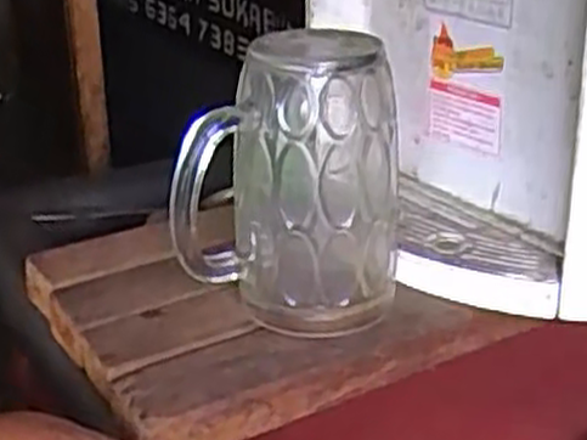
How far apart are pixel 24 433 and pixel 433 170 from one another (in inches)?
11.15

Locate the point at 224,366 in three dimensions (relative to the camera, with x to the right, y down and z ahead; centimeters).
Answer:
(-3.0, 6.3, 40.9)

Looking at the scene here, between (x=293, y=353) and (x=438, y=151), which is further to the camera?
(x=438, y=151)

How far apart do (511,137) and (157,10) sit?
992 mm

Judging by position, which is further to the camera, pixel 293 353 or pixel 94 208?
pixel 94 208

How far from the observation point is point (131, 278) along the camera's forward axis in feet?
1.596

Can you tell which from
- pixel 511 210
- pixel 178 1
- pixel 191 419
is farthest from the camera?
pixel 178 1

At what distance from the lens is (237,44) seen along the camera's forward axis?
1.215 metres

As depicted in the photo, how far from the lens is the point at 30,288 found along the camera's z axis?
509 mm

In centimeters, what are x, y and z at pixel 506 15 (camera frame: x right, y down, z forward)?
(10.3, -10.0, 45.8)

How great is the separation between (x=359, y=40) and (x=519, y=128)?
0.109 meters

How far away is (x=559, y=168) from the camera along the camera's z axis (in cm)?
44.9

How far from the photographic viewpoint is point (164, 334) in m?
0.437

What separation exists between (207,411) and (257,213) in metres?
0.091

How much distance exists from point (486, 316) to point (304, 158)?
0.412 ft

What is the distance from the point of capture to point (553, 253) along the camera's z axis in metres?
0.465

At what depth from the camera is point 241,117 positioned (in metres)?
0.404

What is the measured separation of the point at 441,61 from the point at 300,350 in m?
0.180

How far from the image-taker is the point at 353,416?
439mm

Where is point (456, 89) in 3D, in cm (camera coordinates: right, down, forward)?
(8.6, -6.9, 50.0)

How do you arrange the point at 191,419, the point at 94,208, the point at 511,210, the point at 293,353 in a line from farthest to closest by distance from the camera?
the point at 94,208 → the point at 511,210 → the point at 293,353 → the point at 191,419

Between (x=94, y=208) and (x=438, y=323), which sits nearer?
(x=438, y=323)

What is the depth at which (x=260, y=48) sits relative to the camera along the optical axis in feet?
1.327
